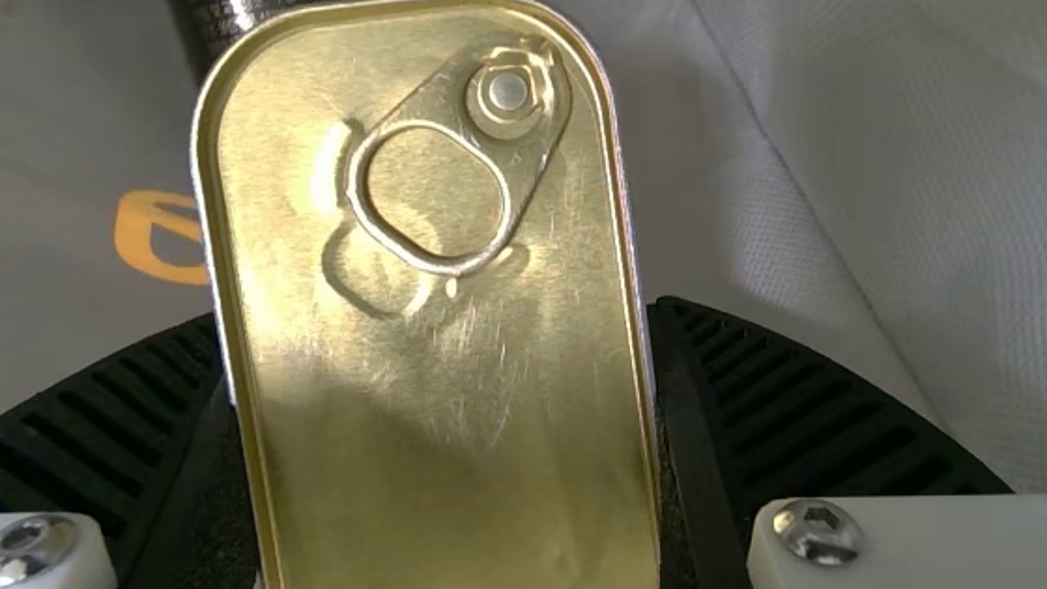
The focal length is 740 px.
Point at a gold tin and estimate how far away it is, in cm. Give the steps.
Pixel: (410, 184)
Opposite edges: (232, 392), (642, 332)
Apparent span = √((642 − 232)² + (392 − 332)²) = 414 px
Actual span ≈ 5.2 cm
Distance from the camera = focal length × actual span ÷ apparent span = 740 × 5.2 ÷ 414 = 9.3 cm
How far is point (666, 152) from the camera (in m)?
0.24
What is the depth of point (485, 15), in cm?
9.2
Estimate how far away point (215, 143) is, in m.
0.09
